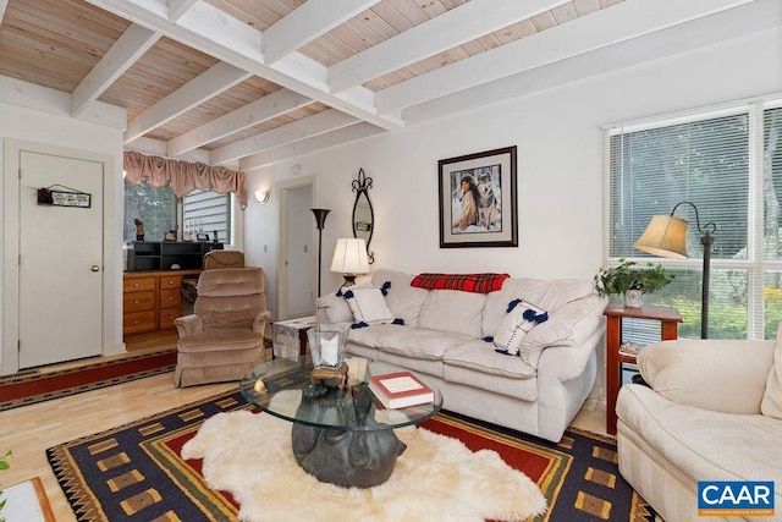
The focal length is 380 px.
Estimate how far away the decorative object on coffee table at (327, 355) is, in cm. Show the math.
Endpoints: (326, 325), (326, 394)
True size ≈ 36.3 cm
Size in the image = 394 - 325 = 69 px
Distance = focal length · true size / size in the image = 380 · 36.3 / 69 = 199.9 cm
